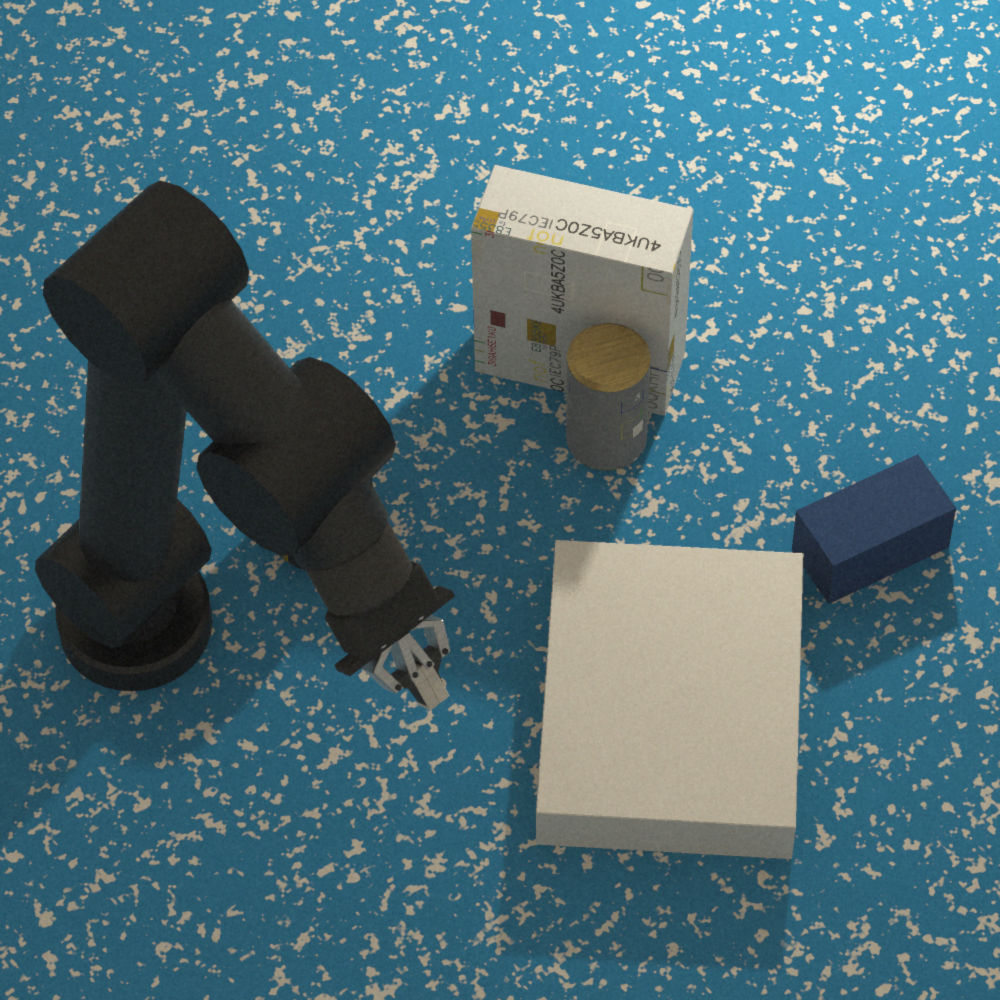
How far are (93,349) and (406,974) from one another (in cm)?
58.5

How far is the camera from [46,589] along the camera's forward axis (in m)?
2.724

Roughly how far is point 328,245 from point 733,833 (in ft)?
2.176

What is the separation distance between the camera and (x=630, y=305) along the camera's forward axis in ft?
9.144

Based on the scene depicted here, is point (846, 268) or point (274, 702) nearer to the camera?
point (274, 702)

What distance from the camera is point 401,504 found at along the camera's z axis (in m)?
2.861

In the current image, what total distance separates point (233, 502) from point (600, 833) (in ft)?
1.490

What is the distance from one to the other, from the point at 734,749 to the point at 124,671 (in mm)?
477

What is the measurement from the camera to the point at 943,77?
3092 mm

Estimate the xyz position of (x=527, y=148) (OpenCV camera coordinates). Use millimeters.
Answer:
(24, -304, 3054)

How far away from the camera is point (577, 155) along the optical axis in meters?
3.050

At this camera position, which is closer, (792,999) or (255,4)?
(792,999)

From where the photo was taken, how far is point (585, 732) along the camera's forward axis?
2.686m

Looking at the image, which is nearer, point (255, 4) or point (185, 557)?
point (185, 557)

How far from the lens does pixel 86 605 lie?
2687 millimetres

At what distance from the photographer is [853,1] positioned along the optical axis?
10.299ft

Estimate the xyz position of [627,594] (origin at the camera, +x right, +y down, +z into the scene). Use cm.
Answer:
(9.9, 7.4, 275.1)
